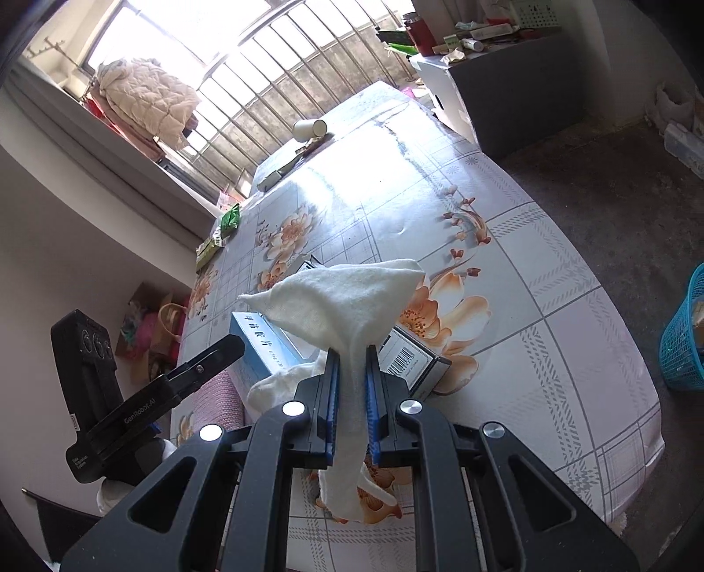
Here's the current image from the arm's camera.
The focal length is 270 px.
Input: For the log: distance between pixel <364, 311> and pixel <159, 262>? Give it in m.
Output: 1.321 m.
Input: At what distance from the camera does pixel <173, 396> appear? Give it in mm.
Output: 125 mm.
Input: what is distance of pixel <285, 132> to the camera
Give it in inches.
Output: 75.5 in.
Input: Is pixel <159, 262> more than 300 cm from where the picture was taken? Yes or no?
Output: No.
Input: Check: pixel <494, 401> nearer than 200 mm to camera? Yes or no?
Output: Yes.
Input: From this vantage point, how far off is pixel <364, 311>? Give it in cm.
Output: 12.1 cm.
